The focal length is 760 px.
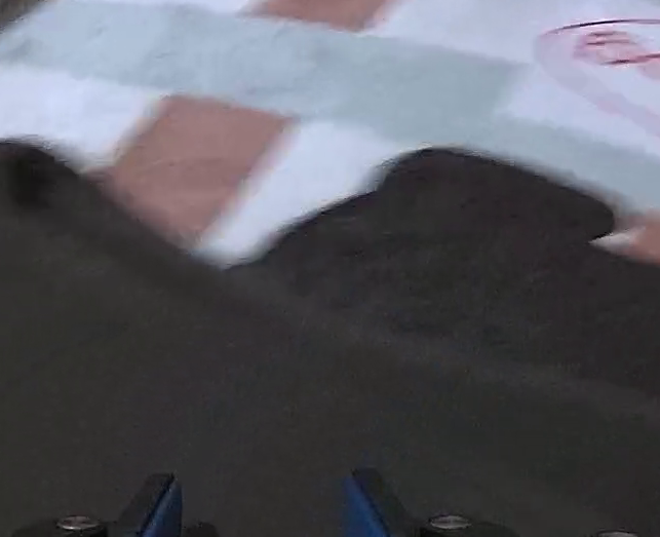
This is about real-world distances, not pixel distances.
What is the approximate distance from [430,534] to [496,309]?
0.491ft

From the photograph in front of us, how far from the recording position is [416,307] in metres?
0.245

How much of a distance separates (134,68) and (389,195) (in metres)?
0.158

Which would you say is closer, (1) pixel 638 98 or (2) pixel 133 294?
(2) pixel 133 294

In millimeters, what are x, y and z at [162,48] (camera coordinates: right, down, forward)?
(-82, -111, 367)

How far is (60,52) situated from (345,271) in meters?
0.226

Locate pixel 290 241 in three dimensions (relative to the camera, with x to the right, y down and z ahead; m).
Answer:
(-0.014, -0.010, 0.276)

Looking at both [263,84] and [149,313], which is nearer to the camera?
[149,313]

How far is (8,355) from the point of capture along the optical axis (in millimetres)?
215

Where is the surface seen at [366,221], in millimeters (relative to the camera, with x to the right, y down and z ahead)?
(13, -17, 275)

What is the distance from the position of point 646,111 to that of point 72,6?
31.5 cm

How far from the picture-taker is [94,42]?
1.256 ft

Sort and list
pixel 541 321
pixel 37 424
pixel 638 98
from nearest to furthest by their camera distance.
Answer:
1. pixel 37 424
2. pixel 541 321
3. pixel 638 98

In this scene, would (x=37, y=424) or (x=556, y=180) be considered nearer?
(x=37, y=424)

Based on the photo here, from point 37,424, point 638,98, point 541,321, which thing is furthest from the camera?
point 638,98

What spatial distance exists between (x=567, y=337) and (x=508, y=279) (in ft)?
0.099

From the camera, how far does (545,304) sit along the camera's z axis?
0.784 ft

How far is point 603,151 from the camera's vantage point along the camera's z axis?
28.2cm

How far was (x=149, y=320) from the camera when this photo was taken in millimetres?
220

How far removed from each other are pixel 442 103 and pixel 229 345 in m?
0.153

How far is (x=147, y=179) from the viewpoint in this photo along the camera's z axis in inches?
12.23

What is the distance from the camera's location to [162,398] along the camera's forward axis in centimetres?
20.0

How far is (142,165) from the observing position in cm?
31.6
